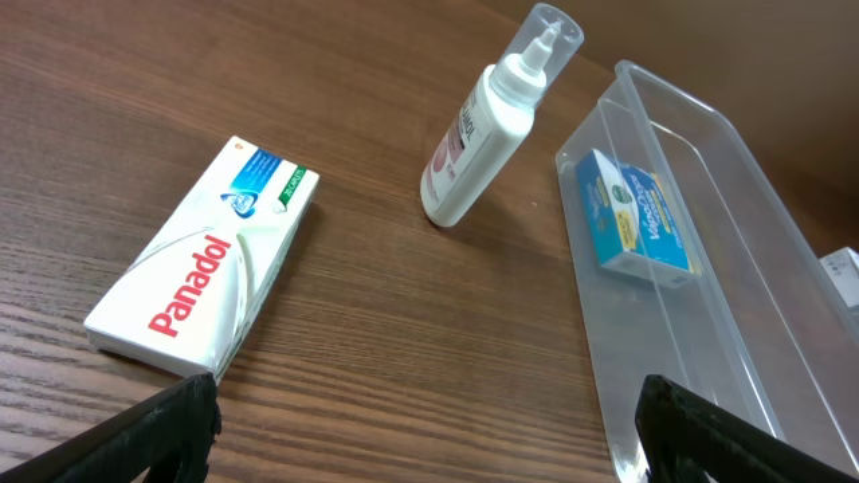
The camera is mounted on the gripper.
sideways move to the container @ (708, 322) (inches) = right by 6
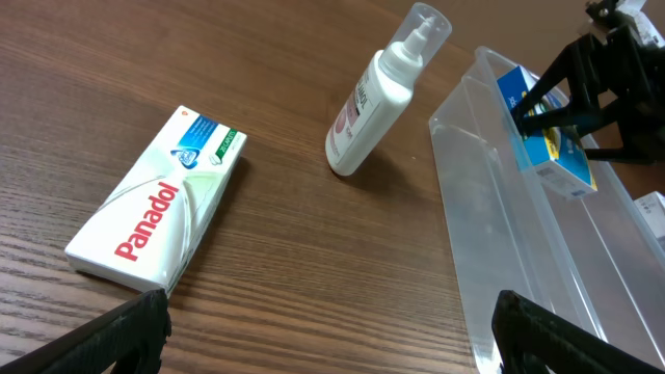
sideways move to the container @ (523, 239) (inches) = right by 5
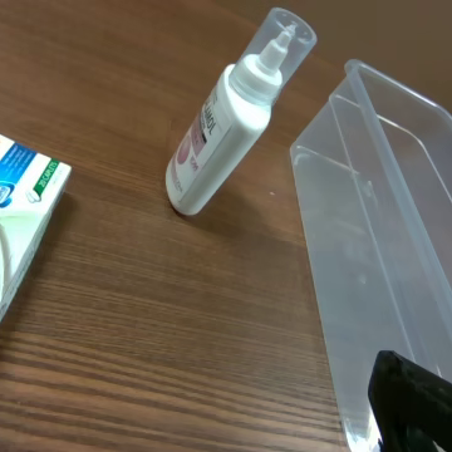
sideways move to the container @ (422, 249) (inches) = right by 6
